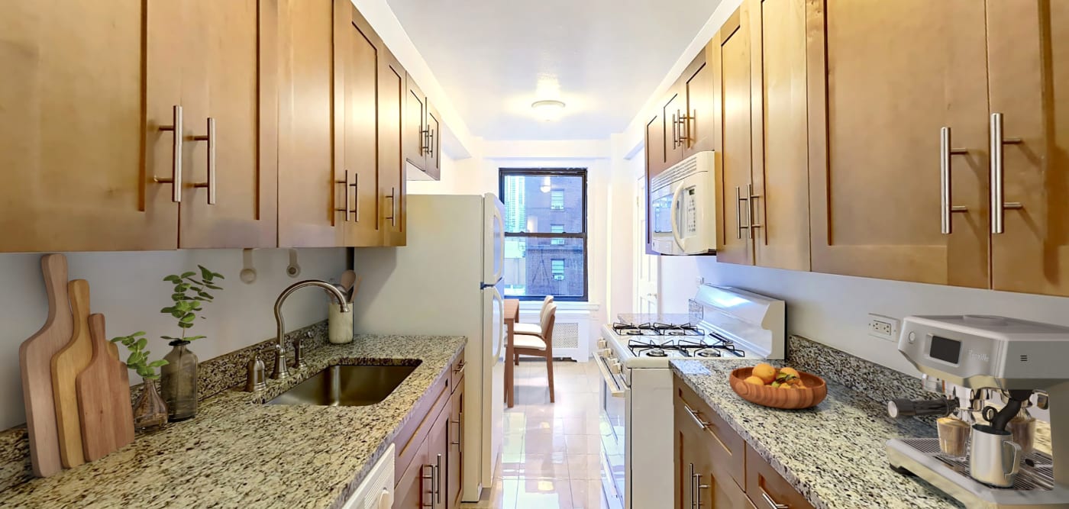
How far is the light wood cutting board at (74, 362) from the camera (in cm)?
93.7
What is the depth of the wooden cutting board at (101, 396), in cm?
98.6
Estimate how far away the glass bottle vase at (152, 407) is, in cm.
111.2
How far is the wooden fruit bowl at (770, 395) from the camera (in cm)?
135.4
